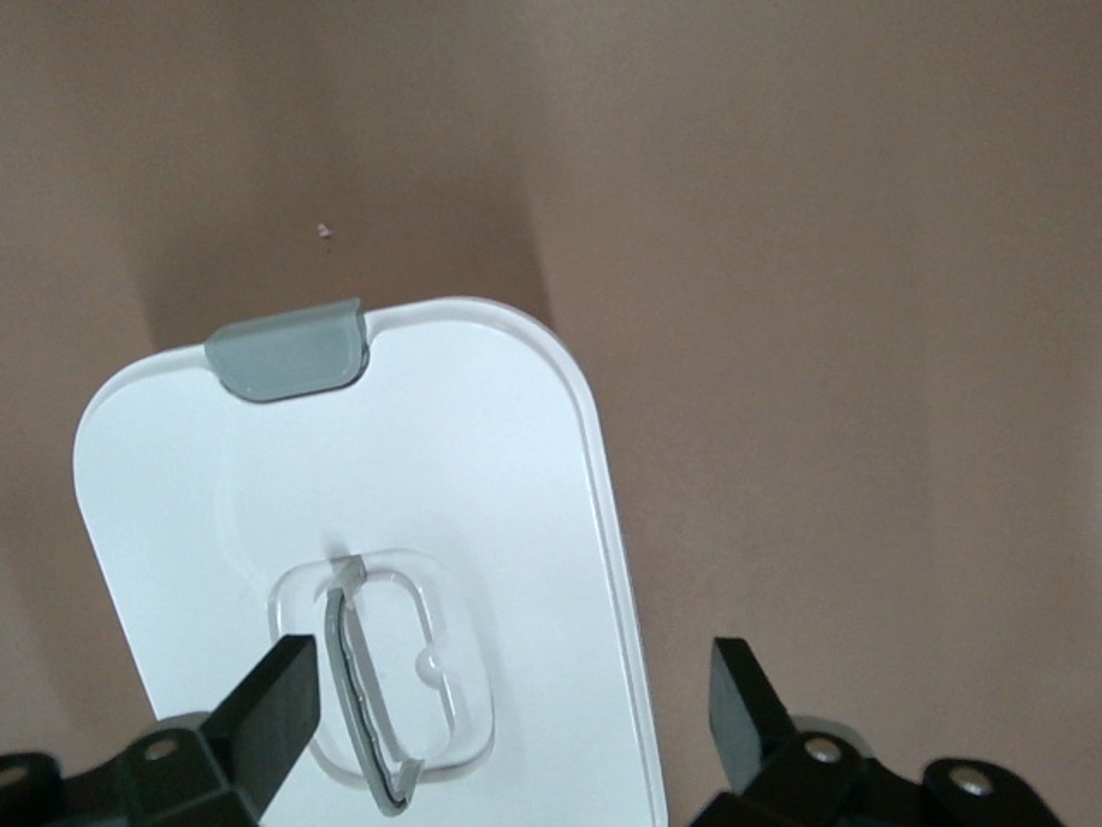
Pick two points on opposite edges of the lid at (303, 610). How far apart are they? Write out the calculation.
Real size: about 23.5 cm
Edges: (130, 645), (622, 548)
Size in pixels = sqrt((622 - 130)^2 + (645 - 548)^2) = 501 px
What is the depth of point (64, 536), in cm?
45.8
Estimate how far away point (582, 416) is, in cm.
28.0
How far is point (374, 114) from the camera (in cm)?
39.3
